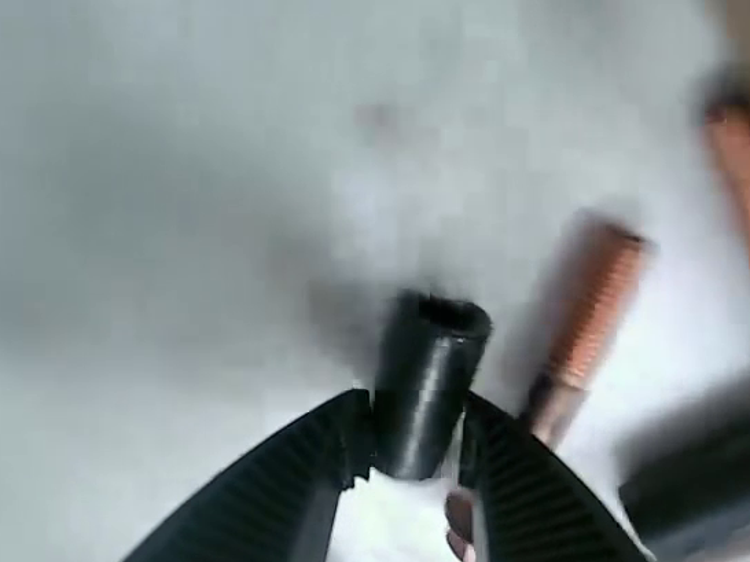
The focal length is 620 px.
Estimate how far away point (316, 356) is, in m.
0.12
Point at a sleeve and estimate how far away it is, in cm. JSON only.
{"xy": [427, 367], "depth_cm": 11.1}
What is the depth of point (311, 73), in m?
0.10
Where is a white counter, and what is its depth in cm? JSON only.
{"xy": [138, 201], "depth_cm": 11.1}
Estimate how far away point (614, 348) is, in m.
0.12
